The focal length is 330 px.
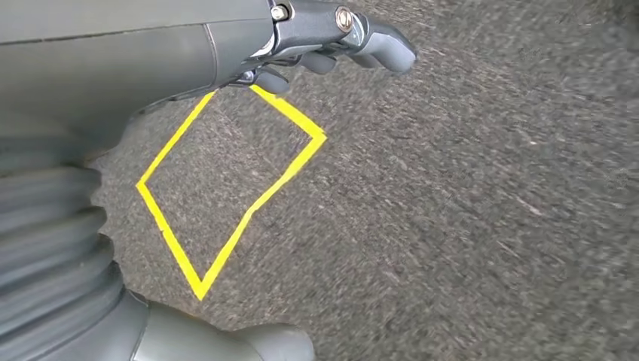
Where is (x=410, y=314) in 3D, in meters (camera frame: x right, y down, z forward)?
(0.156, 0.237, 0.560)

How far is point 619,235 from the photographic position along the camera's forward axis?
1.530 feet

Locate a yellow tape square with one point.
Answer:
(227,181)

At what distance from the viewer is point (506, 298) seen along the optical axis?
0.503 metres

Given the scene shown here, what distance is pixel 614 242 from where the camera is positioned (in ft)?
1.529

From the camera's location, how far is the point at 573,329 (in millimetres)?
456

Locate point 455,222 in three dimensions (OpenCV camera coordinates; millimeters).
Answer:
(241, 80, 576)

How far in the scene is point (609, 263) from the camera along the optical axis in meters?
0.460

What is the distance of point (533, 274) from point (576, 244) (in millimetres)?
76

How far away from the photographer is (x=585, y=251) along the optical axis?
47.8 cm

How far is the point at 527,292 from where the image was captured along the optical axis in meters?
0.493

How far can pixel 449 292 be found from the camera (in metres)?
0.543
